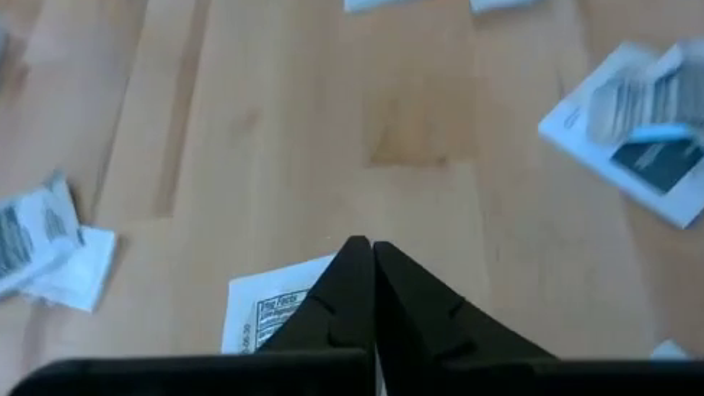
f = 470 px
At what distance from the camera does the surface at column 127, row 175 appear?
Options: 122 mm | 220 mm
220 mm
Give the depth of the surface at column 253, row 88 relative to the camera.
Options: 120 mm | 402 mm | 220 mm | 736 mm
220 mm
Work out which of the surface at column 7, row 143 and the surface at column 566, row 211 is closer to the camera.
Options: the surface at column 7, row 143 | the surface at column 566, row 211
the surface at column 566, row 211
